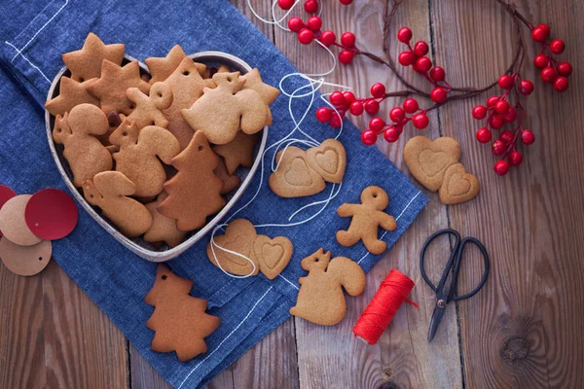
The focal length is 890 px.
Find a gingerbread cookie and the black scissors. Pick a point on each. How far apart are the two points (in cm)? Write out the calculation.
Gingerbread cookie: pixel (194, 186), depth ≈ 79.4 cm
Black scissors: pixel (445, 274), depth ≈ 87.6 cm
Offset in the image plane ≈ 25.4 cm
Depth offset = 87.6 - 79.4 = 8.2 cm
Distance = sqrt(offset in the image plane^2 + depth offset^2) = sqrt(25.4^2 + 8.2^2) = 26.7 cm
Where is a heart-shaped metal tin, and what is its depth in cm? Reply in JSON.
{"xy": [109, 227], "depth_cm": 79.8}
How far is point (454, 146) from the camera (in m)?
0.885
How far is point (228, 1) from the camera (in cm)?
88.8
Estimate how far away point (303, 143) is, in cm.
88.8
